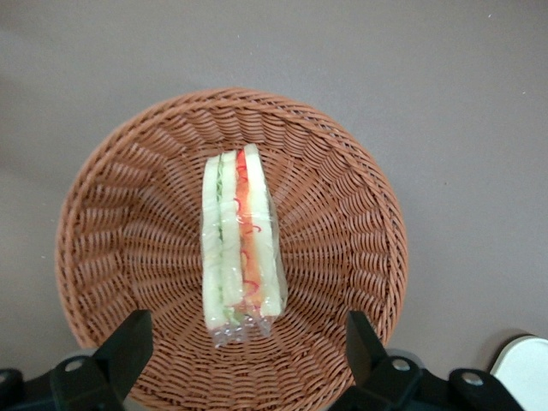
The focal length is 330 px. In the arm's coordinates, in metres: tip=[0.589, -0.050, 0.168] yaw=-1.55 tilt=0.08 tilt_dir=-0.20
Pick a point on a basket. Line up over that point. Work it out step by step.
Basket: pixel (128, 235)
Going straight down, the gripper lands at: (255, 289)
Error right in the picture ≈ -0.124 m
Error up in the picture ≈ 0.017 m
Picture right, in the arm's axes = (cos(yaw), sin(yaw)) = (cos(-1.55), sin(-1.55)) = (0.021, -1.000)
Picture up, in the arm's axes = (-sin(yaw), cos(yaw)) = (1.000, 0.021)
Move = error right × picture right + error up × picture up = -0.124 × (0.021, -1.000) + 0.017 × (1.000, 0.021) = (0.014, 0.124) m
Target = tip + move = (0.589, -0.050) + (0.014, 0.124) = (0.603, 0.074) m
Length of the move = √(0.014² + 0.124²) = 0.125 m
Lined up already (within 0.02 m)? 0.125 ≥ 0.02, so no
